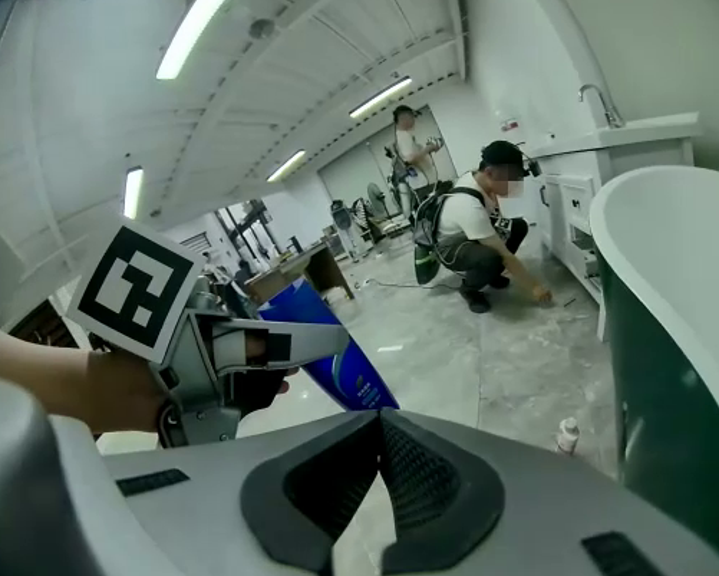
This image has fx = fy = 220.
**Question:** how far away is the crouching person at (x=474, y=243) from the camera in this shot
1: 49cm 2: 98cm
**Answer:** 2: 98cm

**Question:** Tell me how far into the scene the surface at (x=406, y=441) sits, measured from the camera.
1: 17cm 2: 7cm 3: 11cm
**Answer:** 2: 7cm

**Question:** Say which is nearer to the lens: the surface at (x=478, y=451) or the surface at (x=337, y=346).
1: the surface at (x=337, y=346) 2: the surface at (x=478, y=451)
**Answer:** 2: the surface at (x=478, y=451)

**Question:** Need the camera-distance difference: the surface at (x=521, y=127) minus the surface at (x=564, y=269).
1: 50cm 2: 30cm
**Answer:** 1: 50cm

**Question:** From this vantage point, how far off is the surface at (x=467, y=282)?
1: 53cm 2: 78cm 3: 113cm
**Answer:** 3: 113cm

